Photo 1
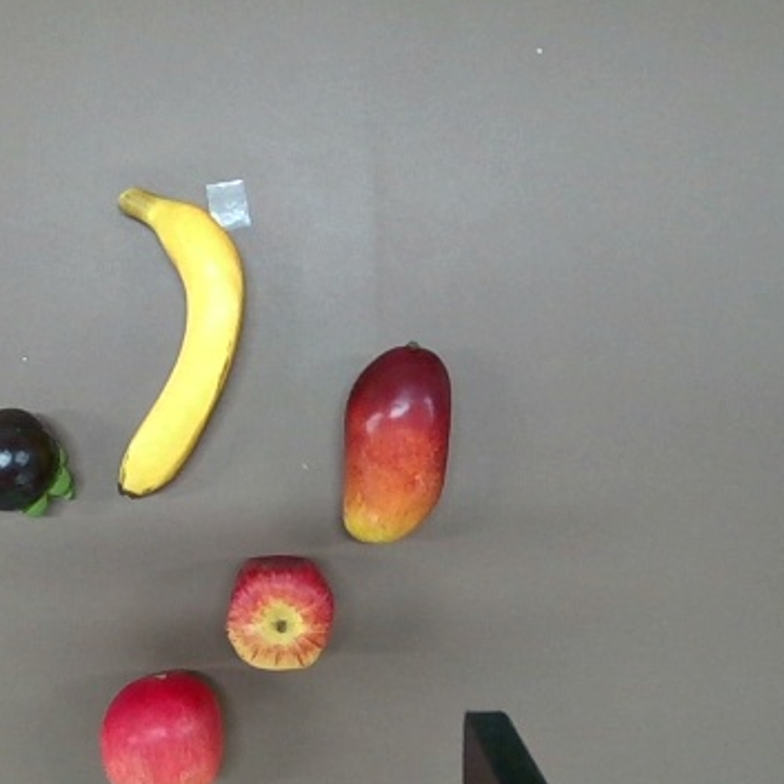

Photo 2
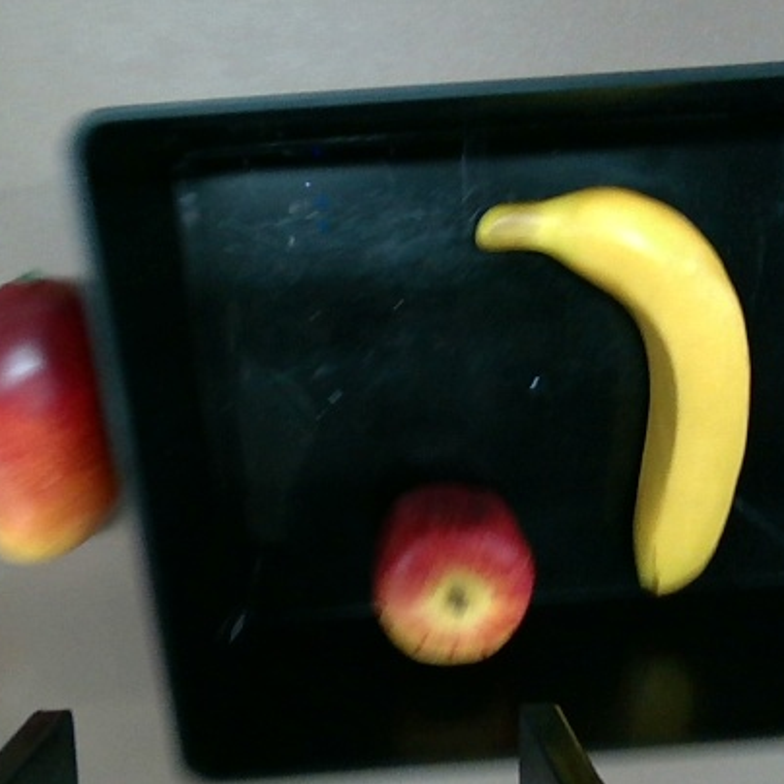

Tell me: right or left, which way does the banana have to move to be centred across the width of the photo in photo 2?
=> left
